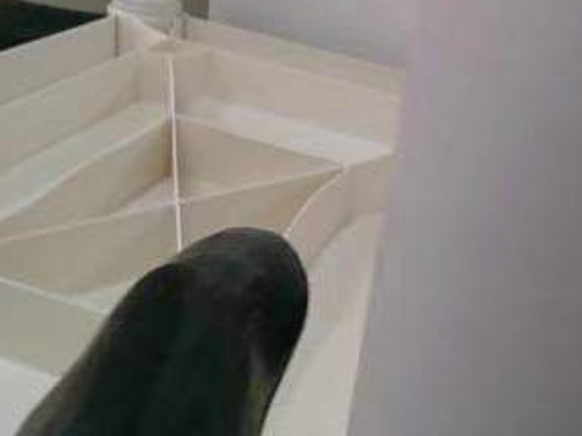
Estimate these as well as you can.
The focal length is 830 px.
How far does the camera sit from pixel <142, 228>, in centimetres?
Approximately 35.7 cm.
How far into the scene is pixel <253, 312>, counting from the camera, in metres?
Somewhere near 0.087 m.
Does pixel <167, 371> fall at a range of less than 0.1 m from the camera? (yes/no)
yes
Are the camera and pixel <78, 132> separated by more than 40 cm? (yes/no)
yes
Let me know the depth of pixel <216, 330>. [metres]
Around 0.080 m.
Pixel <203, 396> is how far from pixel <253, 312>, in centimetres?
Just about 1.5 cm.
